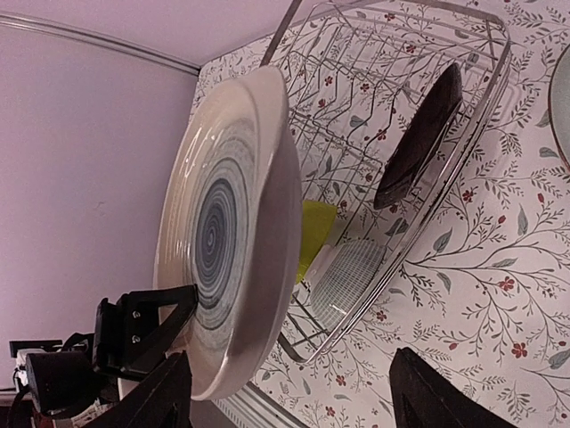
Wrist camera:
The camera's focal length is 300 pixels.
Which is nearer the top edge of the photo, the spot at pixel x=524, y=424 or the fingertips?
the fingertips

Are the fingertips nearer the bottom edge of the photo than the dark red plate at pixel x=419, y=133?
yes

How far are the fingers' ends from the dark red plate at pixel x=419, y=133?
17.6 centimetres

